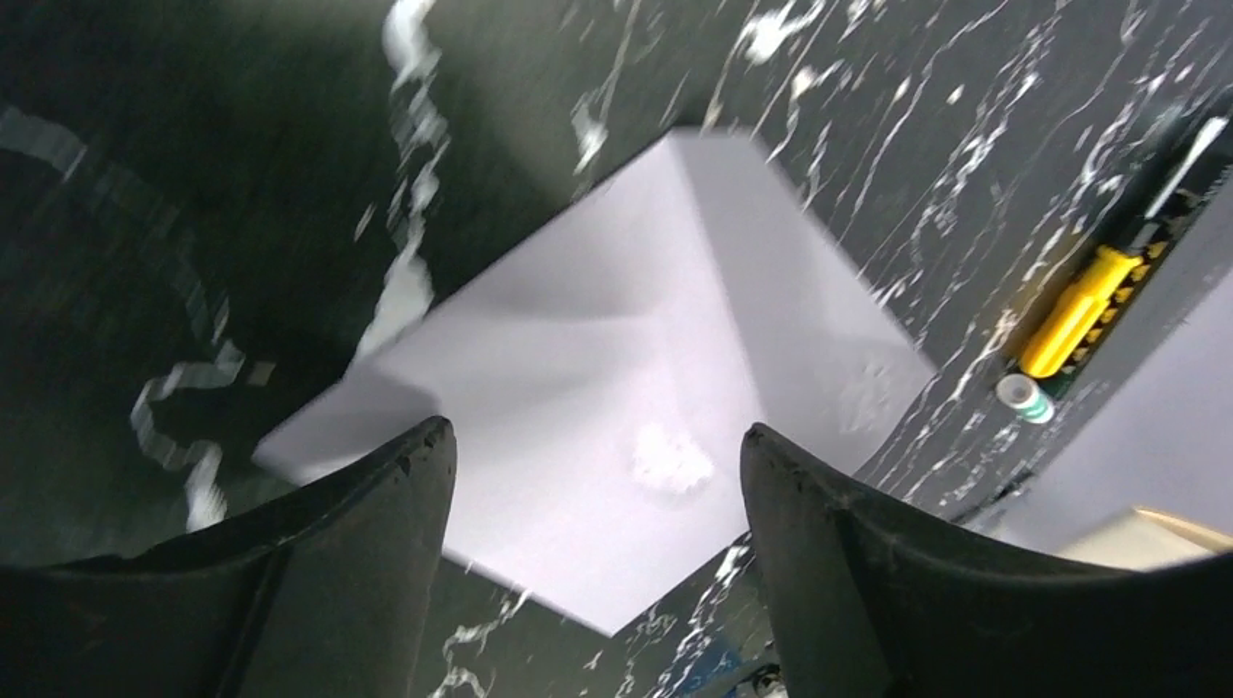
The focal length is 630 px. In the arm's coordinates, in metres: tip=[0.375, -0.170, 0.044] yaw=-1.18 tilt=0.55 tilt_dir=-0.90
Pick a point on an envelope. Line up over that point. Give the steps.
Envelope: at (678, 320)
Going straight down, the gripper lands at: (551, 372)
Error right in the picture: about 0.040 m
Error up in the picture: about 0.002 m
Picture right, in the arm's axes = (cos(yaw), sin(yaw)) = (cos(-1.18), sin(-1.18)) = (0.381, -0.925)
Picture up, in the arm's axes = (-sin(yaw), cos(yaw)) = (0.925, 0.381)
Move = error right * picture right + error up * picture up = 0.040 * (0.381, -0.925) + 0.002 * (0.925, 0.381) = (0.017, -0.036) m
Goal = tip + move = (0.375, -0.170) + (0.017, -0.036) = (0.392, -0.206) m
Length of the move = sqrt(0.017^2 + (-0.036)^2) = 0.040 m
Already lined up (within 0.02 m)? 0.040 >= 0.02, so no
